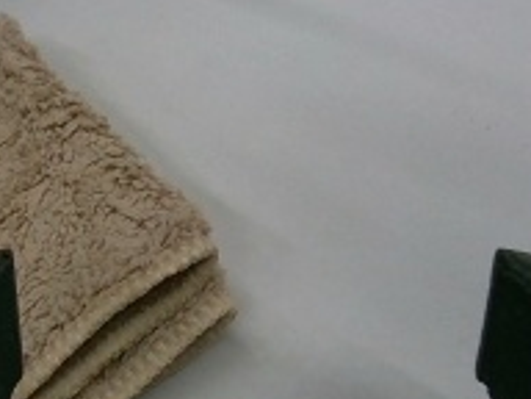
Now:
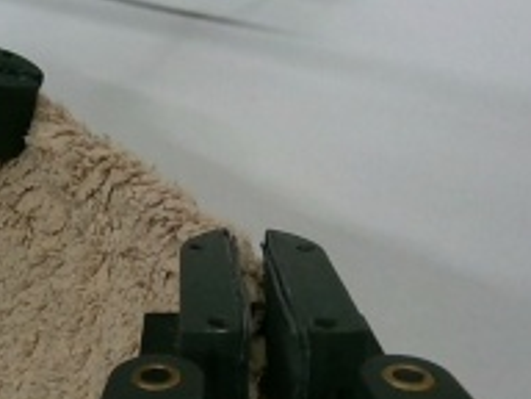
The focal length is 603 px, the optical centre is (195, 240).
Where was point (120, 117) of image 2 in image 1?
[23, 20]
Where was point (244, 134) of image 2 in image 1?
[148, 52]
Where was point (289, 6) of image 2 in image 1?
out of view
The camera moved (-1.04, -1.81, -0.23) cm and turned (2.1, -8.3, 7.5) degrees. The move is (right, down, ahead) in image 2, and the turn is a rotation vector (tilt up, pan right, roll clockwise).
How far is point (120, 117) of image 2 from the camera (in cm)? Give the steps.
Match in image 1: (23, 20)
Lens distortion: small
Corrected for the turn = (23, 20) rotated by (-2.1, 8.3, -7.5) degrees = (91, 69)
Shift in y = 69 - 117 = -48 px
Pixels from centre = 69 - 240 = -171 px
Depth = (focal length * move down - pixels from centre * move ahead) / shift = (603 * (-1.81) - (-171) * (-0.23)) / (-48) = (-1091.43 - 39.33) / (-48) = -1130.76 / (-48) = 23.6 cm
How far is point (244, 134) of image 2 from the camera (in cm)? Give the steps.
Match in image 1: (148, 52)
Lens distortion: small
Corrected for the turn = (148, 52) rotated by (-2.1, 8.3, -7.5) degrees = (213, 79)
Shift in y = 79 - 134 = -55 px
Pixels from centre = 79 - 240 = -161 px
Depth = (focal length * move down - pixels from centre * move ahead) / shift = (603 * (-1.81) - (-161) * (-0.23)) / (-55) = (-1091.43 - 37.03) / (-55) = -1128.46 / (-55) = 20.5 cm
